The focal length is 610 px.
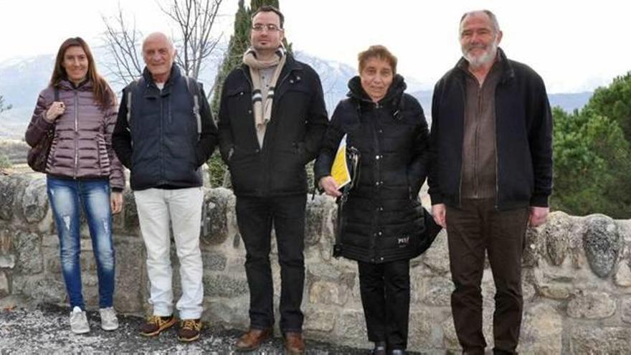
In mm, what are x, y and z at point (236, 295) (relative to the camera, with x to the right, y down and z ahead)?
(-528, 788, 4043)

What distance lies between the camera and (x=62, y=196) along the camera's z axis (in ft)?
12.4

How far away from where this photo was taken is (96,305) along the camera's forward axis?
4383 mm

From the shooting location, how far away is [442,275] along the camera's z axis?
11.8 feet

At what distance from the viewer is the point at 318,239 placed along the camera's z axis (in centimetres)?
378

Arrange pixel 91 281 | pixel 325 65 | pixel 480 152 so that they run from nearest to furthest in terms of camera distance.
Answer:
pixel 480 152 < pixel 91 281 < pixel 325 65

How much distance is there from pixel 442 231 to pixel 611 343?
3.57 ft

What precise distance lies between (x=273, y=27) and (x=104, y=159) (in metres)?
1.36

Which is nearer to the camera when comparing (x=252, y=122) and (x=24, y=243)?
(x=252, y=122)

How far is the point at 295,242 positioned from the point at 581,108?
8.27 metres

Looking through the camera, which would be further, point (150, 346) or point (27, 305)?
point (27, 305)

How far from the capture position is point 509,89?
2.98 metres

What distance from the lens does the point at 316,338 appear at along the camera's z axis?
388 centimetres

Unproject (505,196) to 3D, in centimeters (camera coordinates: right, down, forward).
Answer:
(93, 9, 297)

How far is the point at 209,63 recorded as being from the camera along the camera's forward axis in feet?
29.7

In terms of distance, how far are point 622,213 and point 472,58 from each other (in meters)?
7.23

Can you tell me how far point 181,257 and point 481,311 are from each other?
5.96 ft

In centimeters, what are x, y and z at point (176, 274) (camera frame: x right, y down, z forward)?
(-96, 66, 416)

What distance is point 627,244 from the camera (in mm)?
3270

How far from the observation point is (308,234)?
12.4 ft

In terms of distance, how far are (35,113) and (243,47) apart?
5541 millimetres

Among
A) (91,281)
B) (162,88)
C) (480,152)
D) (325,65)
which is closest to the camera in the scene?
(480,152)

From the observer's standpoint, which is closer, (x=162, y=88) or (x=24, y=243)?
(x=162, y=88)
